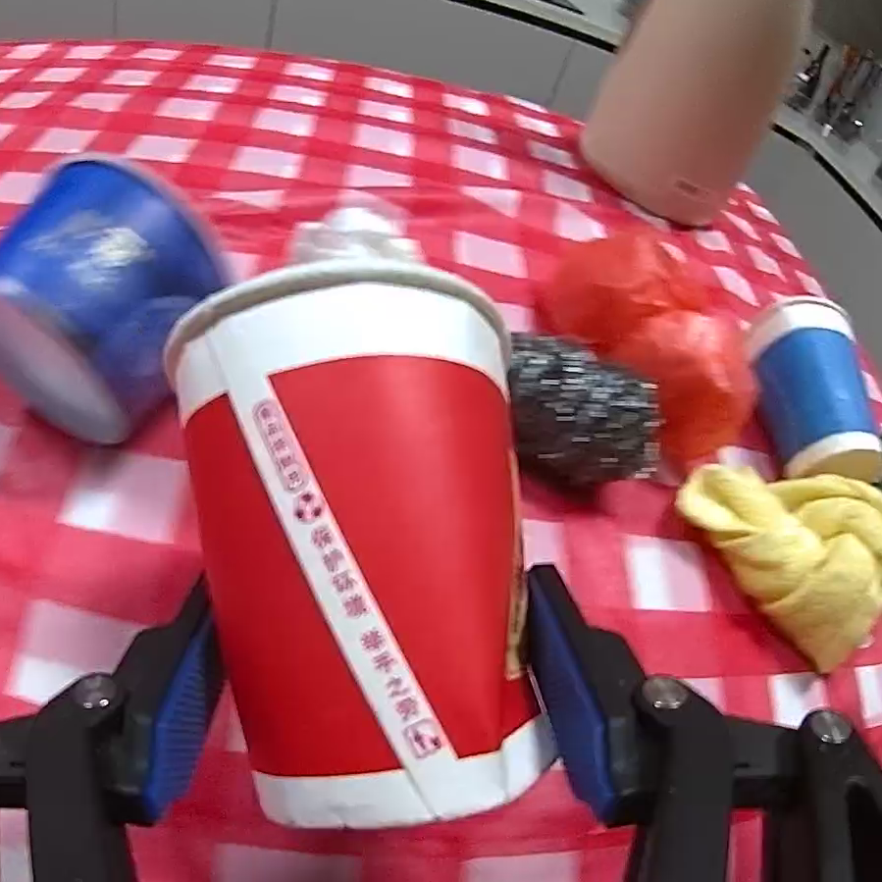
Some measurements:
Q: If the robot visits the red paper cup located at (341, 397) first and then the blue paper cup located at (75, 304), which way does it travel between them, left or right?
A: left
Q: Looking from the camera, where would a wedge on the red paper cup located at (341, 397) stop it from drifting sideways into the blue paper cup located at (75, 304), right or left?
A: left
